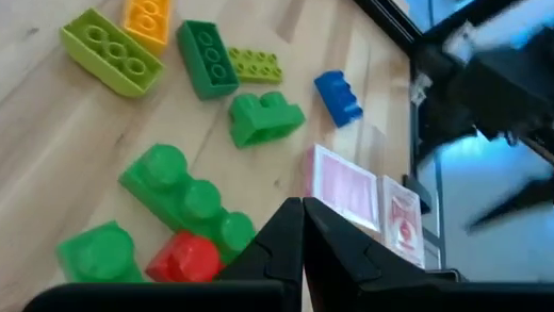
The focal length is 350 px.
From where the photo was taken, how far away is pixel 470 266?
6.946 ft

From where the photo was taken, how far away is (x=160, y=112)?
26.5 cm

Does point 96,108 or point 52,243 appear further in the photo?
point 96,108

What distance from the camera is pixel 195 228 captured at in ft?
0.74

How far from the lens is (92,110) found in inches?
9.17

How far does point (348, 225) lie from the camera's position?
8.5 centimetres

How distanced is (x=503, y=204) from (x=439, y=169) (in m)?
2.30

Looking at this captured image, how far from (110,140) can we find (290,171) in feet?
0.53

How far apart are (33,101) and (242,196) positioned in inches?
6.24

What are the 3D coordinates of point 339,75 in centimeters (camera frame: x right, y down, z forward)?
(7.2, -9.5, 40.3)

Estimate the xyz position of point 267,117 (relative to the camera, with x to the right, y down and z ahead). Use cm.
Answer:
(-0.8, -3.2, 29.1)

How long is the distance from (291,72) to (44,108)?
0.808 feet

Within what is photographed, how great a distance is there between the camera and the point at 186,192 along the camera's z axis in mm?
218

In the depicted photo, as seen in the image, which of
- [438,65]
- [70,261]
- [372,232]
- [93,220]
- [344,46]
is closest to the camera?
[70,261]

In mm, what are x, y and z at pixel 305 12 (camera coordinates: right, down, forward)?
(37, -191, 455)

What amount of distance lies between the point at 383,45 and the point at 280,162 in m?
0.35

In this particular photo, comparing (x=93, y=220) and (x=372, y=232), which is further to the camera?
(x=372, y=232)

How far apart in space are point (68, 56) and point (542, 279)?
11.439 feet

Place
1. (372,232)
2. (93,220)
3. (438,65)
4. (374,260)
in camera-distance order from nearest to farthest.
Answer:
(374,260)
(93,220)
(438,65)
(372,232)

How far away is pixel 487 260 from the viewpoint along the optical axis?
2.28 m

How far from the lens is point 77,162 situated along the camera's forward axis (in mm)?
215

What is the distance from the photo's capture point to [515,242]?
2657mm

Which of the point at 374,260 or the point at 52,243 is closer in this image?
the point at 374,260
